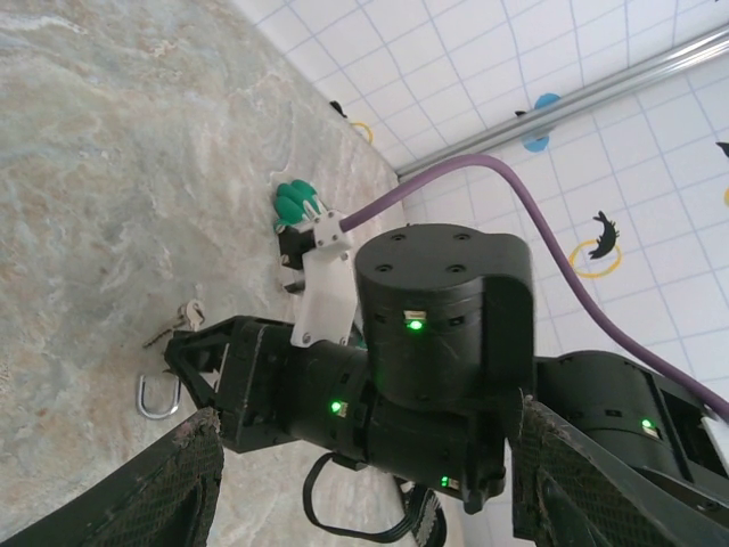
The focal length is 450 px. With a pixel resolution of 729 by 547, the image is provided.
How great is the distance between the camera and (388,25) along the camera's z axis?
0.641 metres

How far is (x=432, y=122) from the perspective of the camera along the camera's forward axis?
0.843 metres

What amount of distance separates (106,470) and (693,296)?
2.539 feet

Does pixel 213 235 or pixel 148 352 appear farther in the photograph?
pixel 213 235

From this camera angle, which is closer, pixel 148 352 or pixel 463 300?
pixel 463 300

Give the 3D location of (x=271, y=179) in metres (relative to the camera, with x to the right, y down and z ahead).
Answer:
(-0.102, -0.107, 0.498)

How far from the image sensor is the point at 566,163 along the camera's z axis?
0.818 meters

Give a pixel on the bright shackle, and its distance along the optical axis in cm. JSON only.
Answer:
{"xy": [142, 397], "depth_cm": 28.9}

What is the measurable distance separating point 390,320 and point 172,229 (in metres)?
0.255

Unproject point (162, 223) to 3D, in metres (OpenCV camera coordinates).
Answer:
(-0.156, -0.040, 0.346)

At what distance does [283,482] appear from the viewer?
37.5cm

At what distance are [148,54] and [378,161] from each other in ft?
1.628

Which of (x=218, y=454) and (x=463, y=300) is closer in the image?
(x=218, y=454)

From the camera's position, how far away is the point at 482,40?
2.250 ft

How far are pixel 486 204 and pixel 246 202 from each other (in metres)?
0.564

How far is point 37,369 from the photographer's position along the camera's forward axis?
0.241 m

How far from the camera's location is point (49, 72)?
29.9 centimetres

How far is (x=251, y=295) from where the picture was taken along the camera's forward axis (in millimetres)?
411
